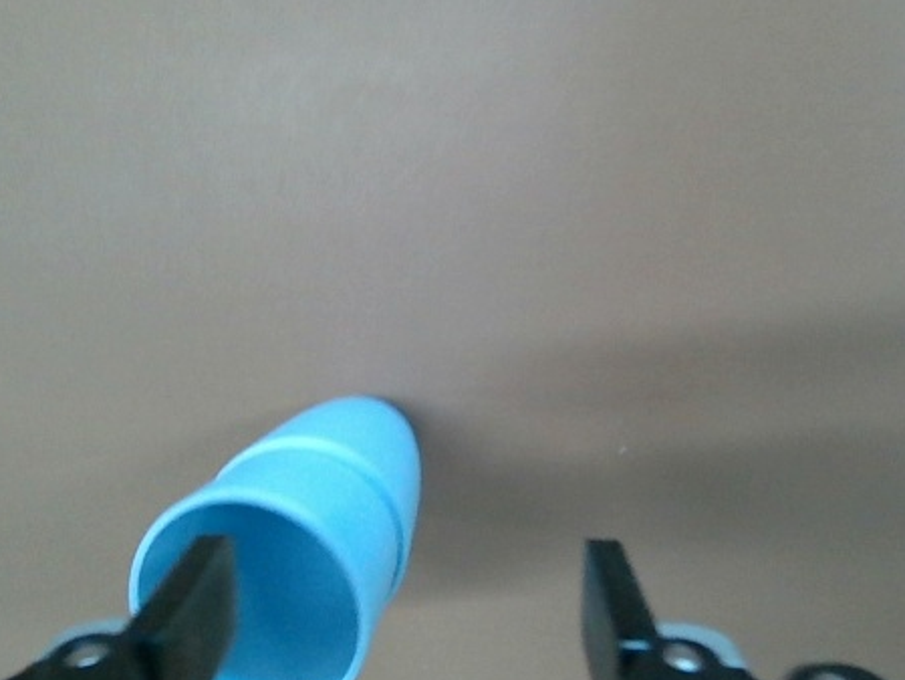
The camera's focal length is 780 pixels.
How far does the blue cup sit to either side of the jaws?
left 1.3 inches

Robot, how far forward along the tool axis is the blue cup from your fingertips?
2.6 inches

